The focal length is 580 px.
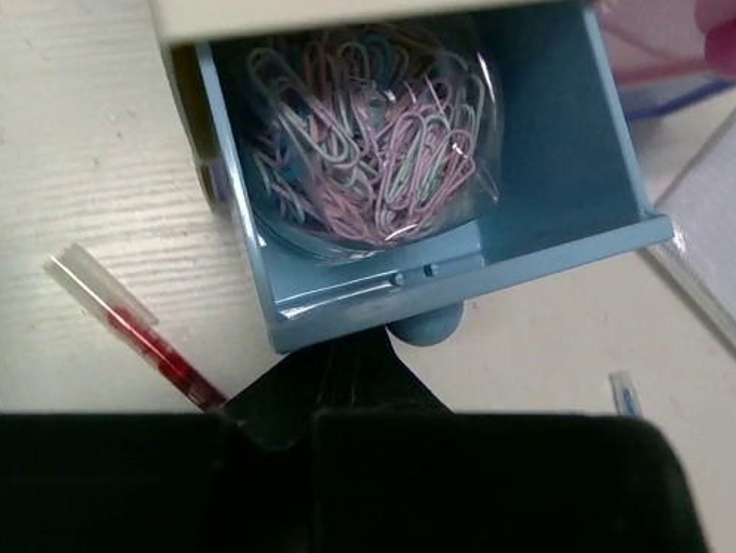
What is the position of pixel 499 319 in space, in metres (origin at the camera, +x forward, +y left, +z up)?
(0.264, -0.060, -0.019)

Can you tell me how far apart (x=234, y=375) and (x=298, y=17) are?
0.572 ft

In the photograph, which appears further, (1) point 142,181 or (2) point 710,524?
(2) point 710,524

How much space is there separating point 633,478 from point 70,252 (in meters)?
0.235

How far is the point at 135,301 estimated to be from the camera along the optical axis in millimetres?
229

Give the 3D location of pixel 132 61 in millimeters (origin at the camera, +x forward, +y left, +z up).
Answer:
(235, 97, 88)

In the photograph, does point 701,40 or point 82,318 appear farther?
point 82,318

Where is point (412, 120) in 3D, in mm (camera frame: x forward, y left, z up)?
(125, -10, 34)

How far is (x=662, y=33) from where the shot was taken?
14.8 cm

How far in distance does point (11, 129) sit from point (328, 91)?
0.550 feet

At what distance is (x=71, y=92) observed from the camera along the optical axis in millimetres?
230

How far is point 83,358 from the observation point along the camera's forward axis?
226 mm

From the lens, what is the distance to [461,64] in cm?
12.9

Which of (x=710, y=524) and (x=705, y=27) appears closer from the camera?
(x=705, y=27)

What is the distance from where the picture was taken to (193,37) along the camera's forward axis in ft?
0.282

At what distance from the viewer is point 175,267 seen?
9.25 inches

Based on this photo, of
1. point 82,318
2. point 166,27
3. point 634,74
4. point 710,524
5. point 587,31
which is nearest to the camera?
point 166,27

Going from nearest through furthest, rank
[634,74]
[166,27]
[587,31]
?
1. [166,27]
2. [587,31]
3. [634,74]

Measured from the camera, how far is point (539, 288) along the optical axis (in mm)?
268

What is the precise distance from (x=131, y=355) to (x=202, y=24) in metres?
0.174

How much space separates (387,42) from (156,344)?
15.6 cm

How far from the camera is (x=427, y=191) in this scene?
12.9cm

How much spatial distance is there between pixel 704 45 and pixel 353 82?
113mm
